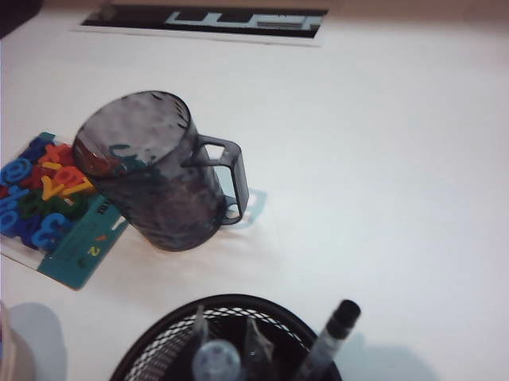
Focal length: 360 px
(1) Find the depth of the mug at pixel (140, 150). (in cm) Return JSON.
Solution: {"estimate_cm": 27.8}
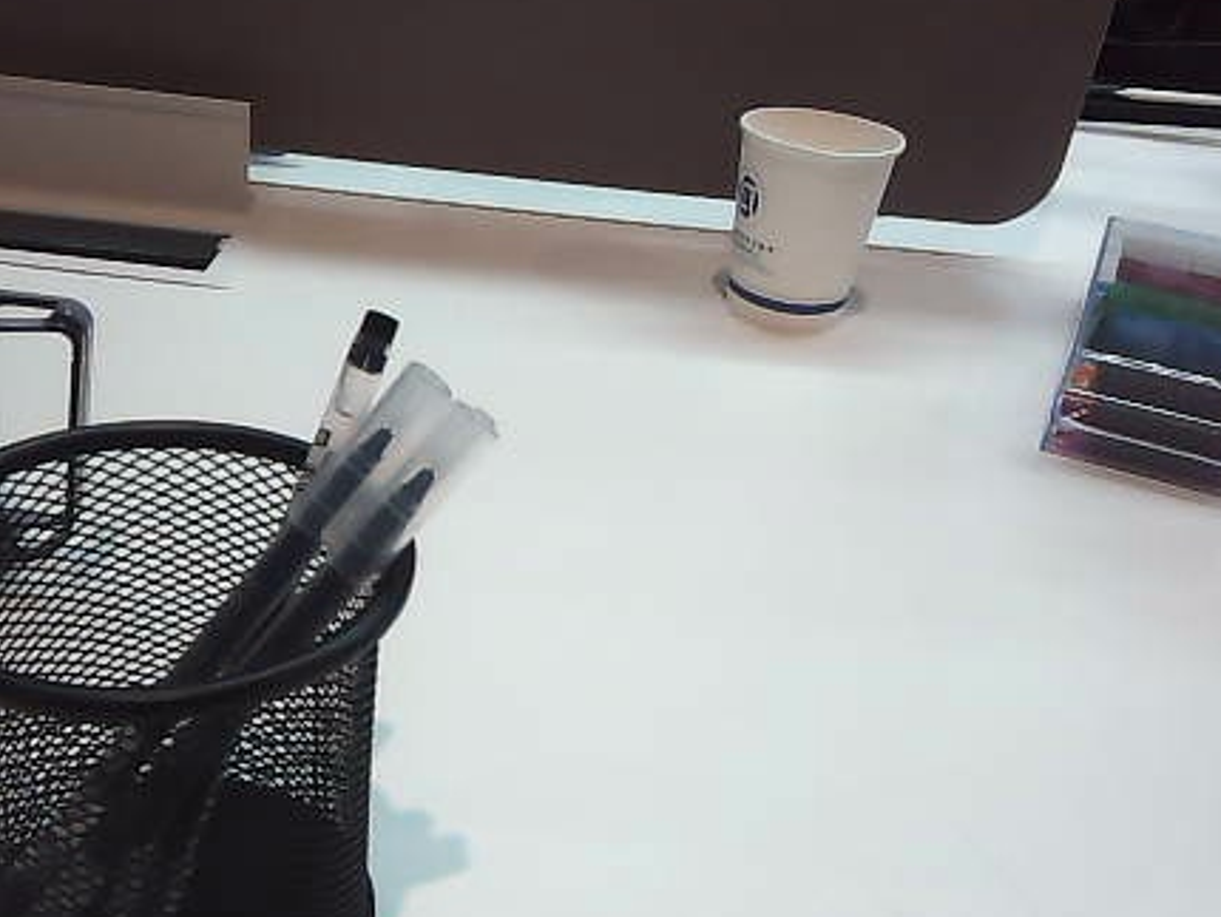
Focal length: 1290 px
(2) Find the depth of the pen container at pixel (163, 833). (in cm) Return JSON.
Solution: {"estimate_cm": 21.5}
